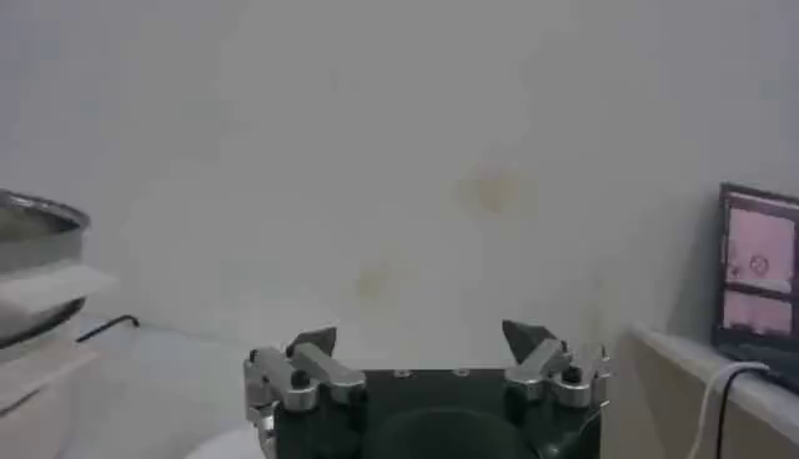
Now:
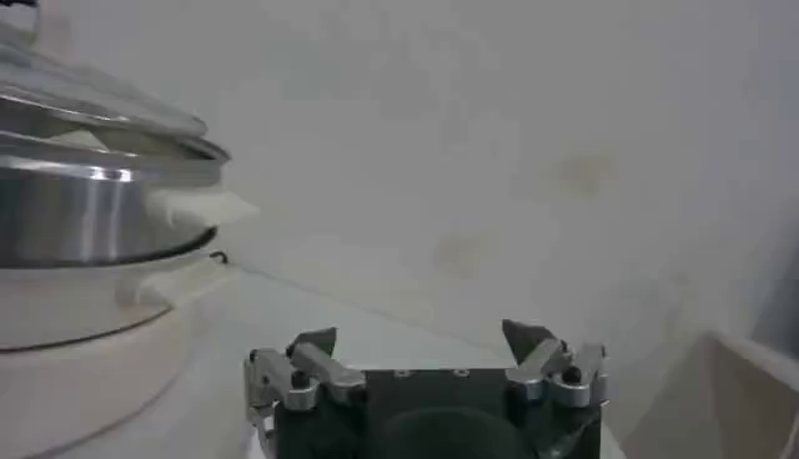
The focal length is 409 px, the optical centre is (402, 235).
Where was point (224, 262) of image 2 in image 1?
[134, 324]
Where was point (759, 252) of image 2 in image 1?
[660, 249]
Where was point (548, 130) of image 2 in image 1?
[448, 154]
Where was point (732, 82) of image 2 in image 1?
[610, 95]
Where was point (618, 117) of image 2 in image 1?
[512, 136]
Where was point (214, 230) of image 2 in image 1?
[79, 303]
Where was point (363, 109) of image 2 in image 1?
[264, 151]
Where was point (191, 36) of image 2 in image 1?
[76, 93]
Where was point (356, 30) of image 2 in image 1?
[247, 74]
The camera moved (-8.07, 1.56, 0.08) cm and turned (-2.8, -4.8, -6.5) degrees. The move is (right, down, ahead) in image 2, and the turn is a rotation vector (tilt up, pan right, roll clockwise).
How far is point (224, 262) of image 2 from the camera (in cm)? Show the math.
Match in image 1: (134, 324)
Lens distortion: small
Corrected for the turn = (134, 324) rotated by (2.8, 4.8, 6.5) degrees = (176, 272)
Parallax in x = 176 − 224 = -48 px
Pixels from centre = 176 − 402 = -226 px
Depth = (focal length × move right − pixels from centre × move ahead) / parallax = (409 × (-8.07) − (-226) × 0.08) / (-48) = (-3300.63 − (-18.08)) / (-48) = -3282.55 / (-48) = 68.4 cm
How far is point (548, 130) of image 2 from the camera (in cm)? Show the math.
Match in image 1: (448, 154)
Lens distortion: small
Corrected for the turn = (448, 154) rotated by (2.8, 4.8, 6.5) degrees = (494, 140)
Parallax in x = 494 − 548 = -54 px
Pixels from centre = 494 − 402 = 92 px
Depth = (focal length × move right − pixels from centre × move ahead) / parallax = (409 × (-8.07) − 92 × 0.08) / (-54) = (-3300.63 − 7.36) / (-54) = -3307.99 / (-54) = 61.3 cm
